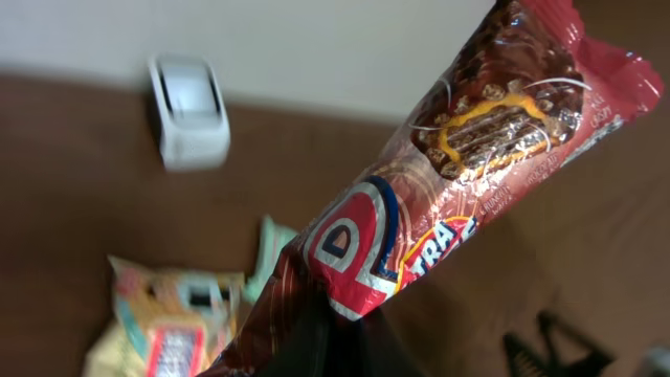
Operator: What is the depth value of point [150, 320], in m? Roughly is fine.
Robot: Looks like 0.30 m.
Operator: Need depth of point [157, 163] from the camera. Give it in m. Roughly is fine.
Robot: Approximately 0.46 m.
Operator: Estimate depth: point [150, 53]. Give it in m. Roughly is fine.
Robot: It's 0.48 m away.
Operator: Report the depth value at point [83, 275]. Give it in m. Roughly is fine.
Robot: Point [83, 275] sits about 0.34 m away.
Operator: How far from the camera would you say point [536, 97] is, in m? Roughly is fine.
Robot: Looks like 0.08 m.
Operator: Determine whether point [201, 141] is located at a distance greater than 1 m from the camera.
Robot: No.
